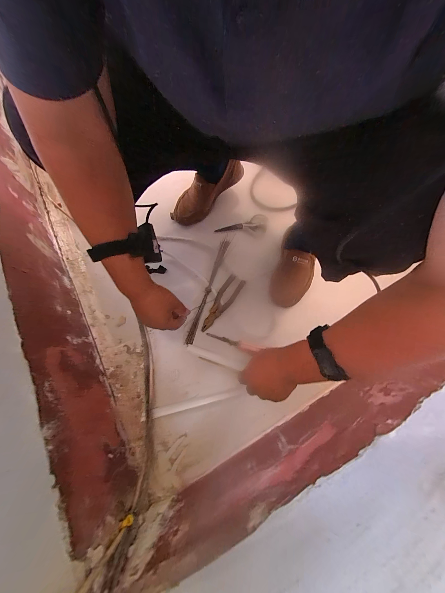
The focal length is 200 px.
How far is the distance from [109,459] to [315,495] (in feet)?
1.077

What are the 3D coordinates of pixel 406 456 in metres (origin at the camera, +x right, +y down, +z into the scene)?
(0.192, 0.167, 0.212)

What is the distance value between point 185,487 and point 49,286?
0.491m

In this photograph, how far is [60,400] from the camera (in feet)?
1.032

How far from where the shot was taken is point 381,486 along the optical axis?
19.8cm

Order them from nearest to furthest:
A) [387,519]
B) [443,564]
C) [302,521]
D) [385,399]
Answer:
[443,564], [387,519], [302,521], [385,399]

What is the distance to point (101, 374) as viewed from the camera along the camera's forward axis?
451 millimetres

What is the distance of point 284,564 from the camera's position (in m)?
0.172

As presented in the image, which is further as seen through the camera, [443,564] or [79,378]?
[79,378]

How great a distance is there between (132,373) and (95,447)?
0.148 metres

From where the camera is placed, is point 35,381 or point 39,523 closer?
point 35,381

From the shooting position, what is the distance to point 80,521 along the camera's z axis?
24.9 centimetres

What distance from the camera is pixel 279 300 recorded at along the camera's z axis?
529 mm

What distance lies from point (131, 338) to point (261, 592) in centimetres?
43.8

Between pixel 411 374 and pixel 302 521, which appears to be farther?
pixel 411 374

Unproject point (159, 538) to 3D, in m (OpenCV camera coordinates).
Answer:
(-0.092, 0.353, 0.297)

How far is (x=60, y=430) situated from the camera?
287 mm

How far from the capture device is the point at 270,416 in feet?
1.466

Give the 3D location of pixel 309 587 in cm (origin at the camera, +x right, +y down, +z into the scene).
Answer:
(6.4, 21.4, 14.9)

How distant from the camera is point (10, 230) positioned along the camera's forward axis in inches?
15.72

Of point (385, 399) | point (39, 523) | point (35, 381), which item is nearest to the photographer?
point (35, 381)

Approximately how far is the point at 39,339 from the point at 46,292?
0.123 metres

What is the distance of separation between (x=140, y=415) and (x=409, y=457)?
443 mm
